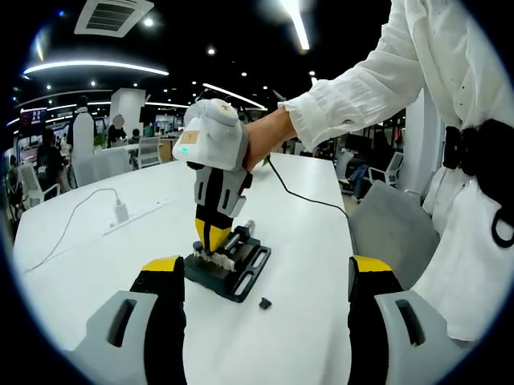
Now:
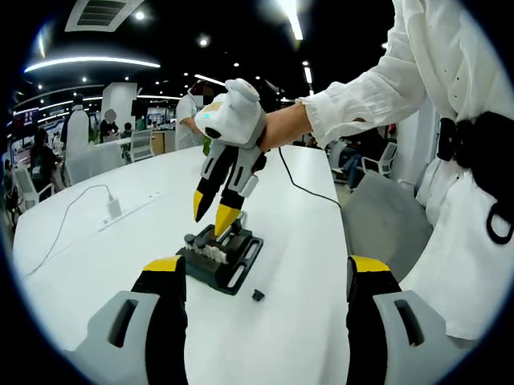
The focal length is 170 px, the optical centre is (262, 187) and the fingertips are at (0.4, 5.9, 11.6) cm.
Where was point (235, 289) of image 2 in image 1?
[243, 297]
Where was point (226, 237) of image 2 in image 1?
[234, 245]
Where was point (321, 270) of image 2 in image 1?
[328, 279]
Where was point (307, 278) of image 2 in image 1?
[314, 287]
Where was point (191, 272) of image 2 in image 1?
[198, 278]
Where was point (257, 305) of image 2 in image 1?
[263, 312]
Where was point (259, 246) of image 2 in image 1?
[266, 255]
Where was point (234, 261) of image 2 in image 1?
[241, 269]
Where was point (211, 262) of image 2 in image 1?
[219, 270]
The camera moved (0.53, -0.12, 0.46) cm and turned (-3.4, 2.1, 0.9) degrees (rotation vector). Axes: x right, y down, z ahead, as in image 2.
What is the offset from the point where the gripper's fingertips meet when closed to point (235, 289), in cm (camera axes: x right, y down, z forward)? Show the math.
Match in image 1: (243, 297)
Lens distortion: too large to triangulate
Depth by eye ≈ 22.5 cm
Right of the camera ≈ -4.1 cm
Down from the camera ≈ 15.9 cm
Offset = (right, down, depth) - fingertips = (-4.1, 15.9, 22.5) - (0.4, 5.9, 11.6) = (-4.5, 10.0, 10.9) cm
Between the fingers? no
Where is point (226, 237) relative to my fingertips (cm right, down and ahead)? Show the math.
Match in image 1: (234, 245)
Lens distortion: small
Without the rotation = (234, 245) rotated by (3.4, -2.1, -0.9) degrees = (229, 235)
Shift in x = 229 - 226 = 3 px, too small to triangulate
Depth by eye ≈ 31.2 cm
Right of the camera ≈ -6.8 cm
Down from the camera ≈ 9.6 cm
Offset = (right, down, depth) - fingertips = (-6.8, 9.6, 31.2) - (0.4, 5.9, 11.6) = (-7.2, 3.7, 19.6) cm
Between the fingers? no
